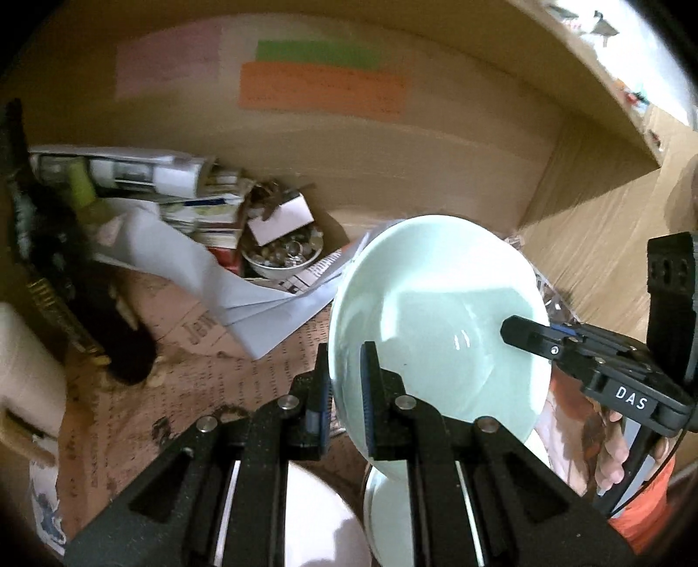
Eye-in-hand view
[INFO] depth to the orange note: 0.277 meters.
[INFO] straight-line distance point [251, 214] to point [288, 307]: 0.122 meters.
[INFO] point [247, 174] z distance from camera: 0.336 meters.
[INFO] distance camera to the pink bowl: Not in view.
